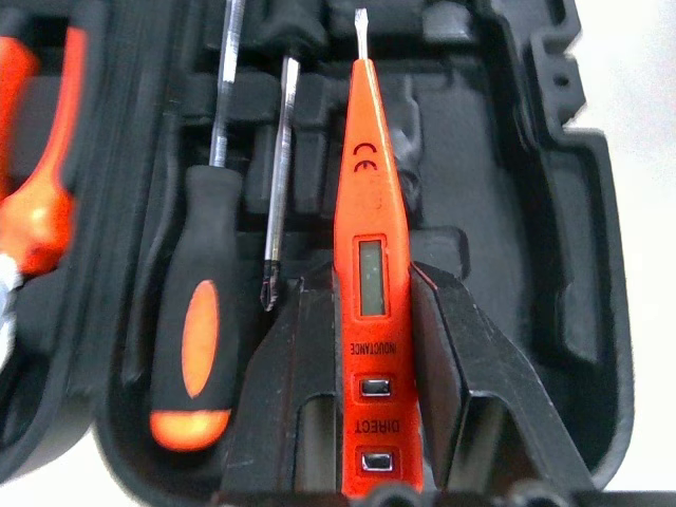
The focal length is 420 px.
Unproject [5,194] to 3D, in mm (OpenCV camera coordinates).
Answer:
(-104, -19, 128)

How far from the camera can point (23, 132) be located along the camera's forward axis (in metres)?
0.134

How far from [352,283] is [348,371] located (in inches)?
0.70

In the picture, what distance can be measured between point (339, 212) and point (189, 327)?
0.049m

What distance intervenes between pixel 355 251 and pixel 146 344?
0.063m

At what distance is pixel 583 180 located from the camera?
114mm

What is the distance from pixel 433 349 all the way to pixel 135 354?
7.8 cm

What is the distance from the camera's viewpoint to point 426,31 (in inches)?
5.72

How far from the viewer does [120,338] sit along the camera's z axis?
10.7 cm

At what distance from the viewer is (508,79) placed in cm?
13.5

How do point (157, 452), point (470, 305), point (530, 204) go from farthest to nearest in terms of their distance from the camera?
point (530, 204)
point (157, 452)
point (470, 305)

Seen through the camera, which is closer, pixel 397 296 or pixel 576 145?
pixel 397 296

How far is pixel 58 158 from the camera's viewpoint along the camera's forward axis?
0.124m

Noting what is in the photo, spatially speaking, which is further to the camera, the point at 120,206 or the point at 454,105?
the point at 454,105

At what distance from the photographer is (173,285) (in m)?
0.108

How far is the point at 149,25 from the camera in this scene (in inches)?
5.46

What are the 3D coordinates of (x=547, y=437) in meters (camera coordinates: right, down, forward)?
(0.028, 0.024, 0.054)

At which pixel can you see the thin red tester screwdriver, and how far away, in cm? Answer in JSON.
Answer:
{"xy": [367, 265], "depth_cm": 8.7}
